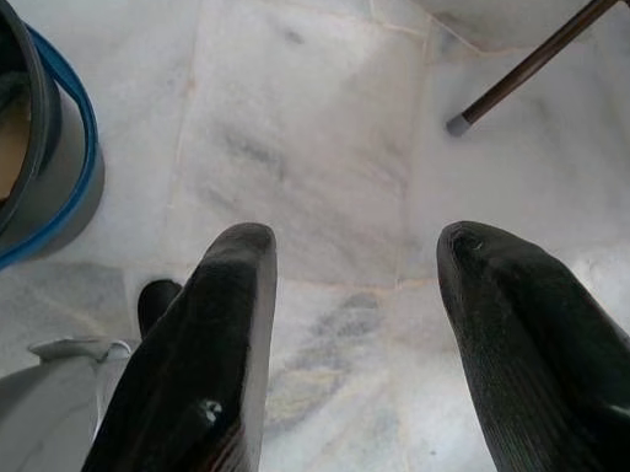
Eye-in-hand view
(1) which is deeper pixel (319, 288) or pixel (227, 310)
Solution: pixel (319, 288)
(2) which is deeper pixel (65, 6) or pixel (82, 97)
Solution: pixel (65, 6)
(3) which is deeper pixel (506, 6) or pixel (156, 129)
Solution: pixel (506, 6)
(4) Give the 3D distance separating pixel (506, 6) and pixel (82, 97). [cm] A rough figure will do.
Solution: around 64 cm
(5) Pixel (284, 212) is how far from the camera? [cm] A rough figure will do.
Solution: around 68 cm
